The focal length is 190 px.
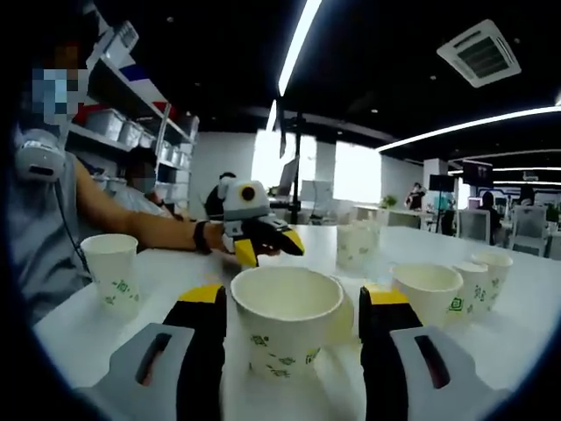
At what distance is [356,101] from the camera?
10.080 ft

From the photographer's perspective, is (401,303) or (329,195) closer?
(401,303)

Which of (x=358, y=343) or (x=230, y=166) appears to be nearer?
(x=358, y=343)

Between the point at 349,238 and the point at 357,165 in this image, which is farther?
the point at 357,165

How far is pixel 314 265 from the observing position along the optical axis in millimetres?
372

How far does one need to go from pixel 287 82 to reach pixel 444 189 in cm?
337.2

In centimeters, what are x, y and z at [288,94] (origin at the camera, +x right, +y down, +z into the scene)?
(-1.1, -213.2, 312.5)

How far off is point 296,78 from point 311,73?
297mm

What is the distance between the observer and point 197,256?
0.353 metres

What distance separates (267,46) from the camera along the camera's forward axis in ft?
5.934

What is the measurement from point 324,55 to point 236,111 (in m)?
2.507

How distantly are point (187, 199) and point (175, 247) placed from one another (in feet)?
12.004

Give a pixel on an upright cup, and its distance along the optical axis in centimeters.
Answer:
(286, 329), 7.9 centimeters

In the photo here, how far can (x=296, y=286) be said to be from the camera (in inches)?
5.27

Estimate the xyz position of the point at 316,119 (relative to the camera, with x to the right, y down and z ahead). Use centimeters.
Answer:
(62.2, -200.0, 400.3)

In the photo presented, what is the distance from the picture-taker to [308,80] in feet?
8.615

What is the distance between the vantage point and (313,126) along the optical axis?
4.413 meters

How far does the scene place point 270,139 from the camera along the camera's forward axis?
15.084 feet
